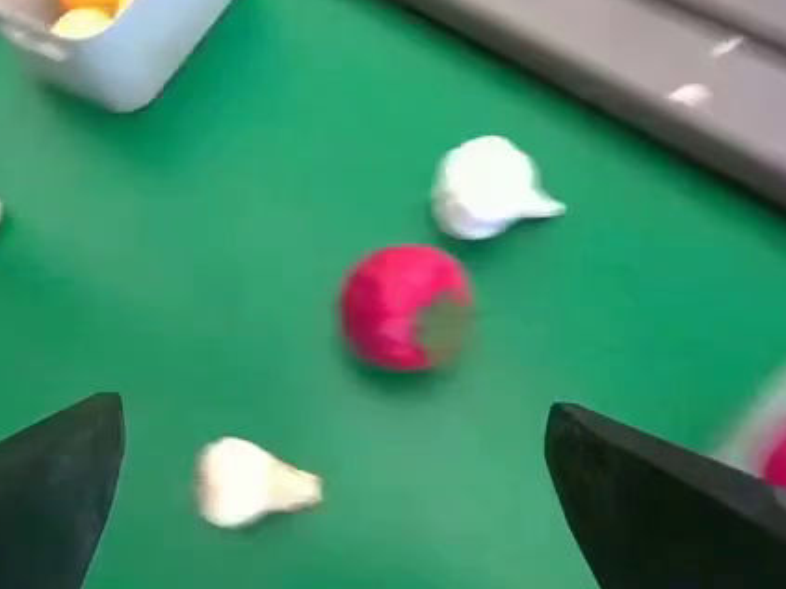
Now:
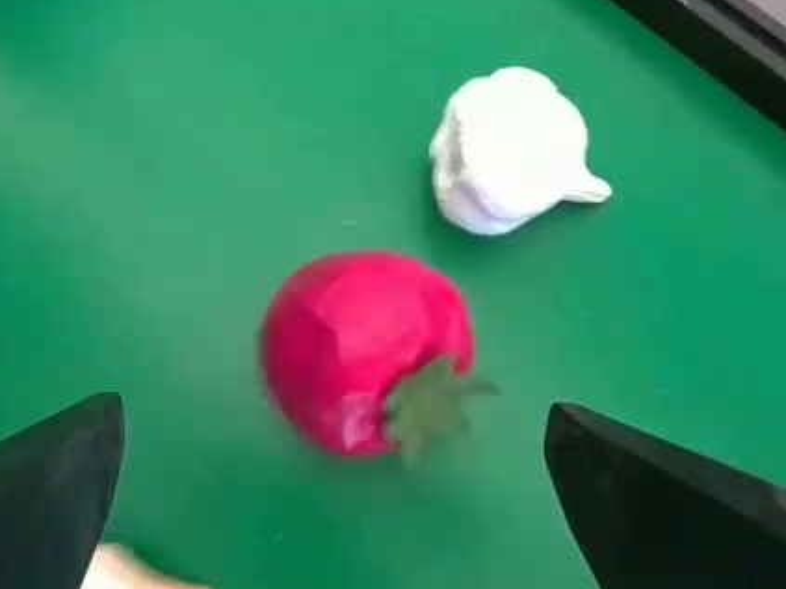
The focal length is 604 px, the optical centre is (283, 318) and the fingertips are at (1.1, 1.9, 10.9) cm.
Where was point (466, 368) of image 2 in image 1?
[467, 304]
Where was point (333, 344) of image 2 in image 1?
[383, 291]
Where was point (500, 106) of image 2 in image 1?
[473, 158]
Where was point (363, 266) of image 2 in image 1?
[396, 251]
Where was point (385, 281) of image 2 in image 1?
[410, 256]
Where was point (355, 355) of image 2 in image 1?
[397, 295]
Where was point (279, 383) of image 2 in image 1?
[352, 326]
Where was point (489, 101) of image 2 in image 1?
[465, 156]
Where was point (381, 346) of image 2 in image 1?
[412, 289]
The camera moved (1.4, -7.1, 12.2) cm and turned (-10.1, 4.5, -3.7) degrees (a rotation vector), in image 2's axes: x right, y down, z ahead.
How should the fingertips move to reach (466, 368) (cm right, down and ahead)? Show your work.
In image 1: (467, 304)
Lens distortion: small
Corrected for the turn = (467, 304) rotated by (10.1, -4.5, 3.7) degrees = (423, 208)
Disparity in y = 208 - 368 = -160 px
Pixels from centre = 208 - 318 = -110 px
Depth = (focal length * move down - pixels from centre * move ahead) / disparity = (604 * (-7.1) - (-110) * 12.2) / (-160) = (-4288.4 - (-1342)) / (-160) = -2946.4 / (-160) = 18.4 cm
Right of the camera = (x - centre x) * depth / focal length = (466 - 283) * 18.4 / 604 = 5.6 cm
Down from the camera = (y - centre y) * depth / focal length = (368 - 318) * 18.4 / 604 = 1.5 cm
From the fingertips = (right, down, depth) - fingertips = (5.6, 1.5, 18.4) - (1.1, 1.9, 10.9) = (4.5, -0.4, 7.5) cm
Between the fingers? no
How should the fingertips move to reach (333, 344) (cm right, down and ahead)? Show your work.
In image 1: (383, 291)
Lens distortion: small
Corrected for the turn = (383, 291) rotated by (10.1, -4.5, 3.7) degrees = (341, 188)
Disparity in y = 188 - 344 = -156 px
Pixels from centre = 188 - 318 = -130 px
Depth = (focal length * move down - pixels from centre * move ahead) / disparity = (604 * (-7.1) - (-130) * 12.2) / (-156) = (-4288.4 - (-1586)) / (-156) = -2702.4 / (-156) = 17.3 cm
Right of the camera = (x - centre x) * depth / focal length = (333 - 283) * 17.3 / 604 = 1.4 cm
Down from the camera = (y - centre y) * depth / focal length = (344 - 318) * 17.3 / 604 = 0.7 cm
From the fingertips = (right, down, depth) - fingertips = (1.4, 0.7, 17.3) - (1.1, 1.9, 10.9) = (0.3, -1.2, 6.4) cm
Between the fingers? no
